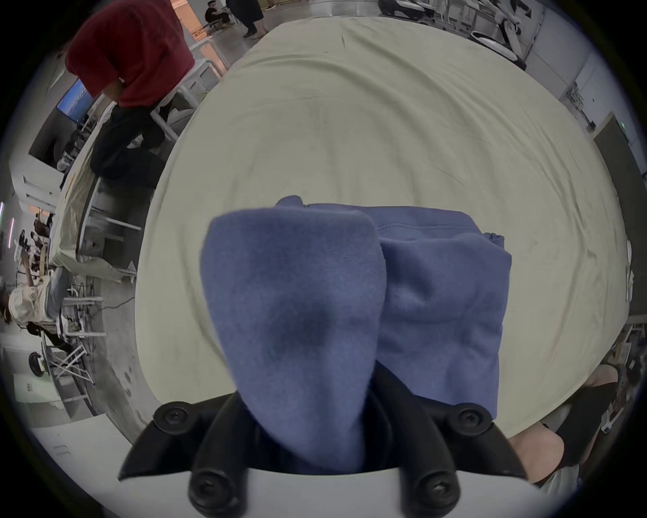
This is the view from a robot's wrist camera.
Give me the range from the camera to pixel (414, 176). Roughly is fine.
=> around 16 centimeters
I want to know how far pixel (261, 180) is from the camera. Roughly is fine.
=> around 18 centimeters
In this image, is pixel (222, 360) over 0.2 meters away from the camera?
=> no
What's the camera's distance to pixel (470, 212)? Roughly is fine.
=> around 15 centimeters
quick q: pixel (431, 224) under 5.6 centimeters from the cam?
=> no
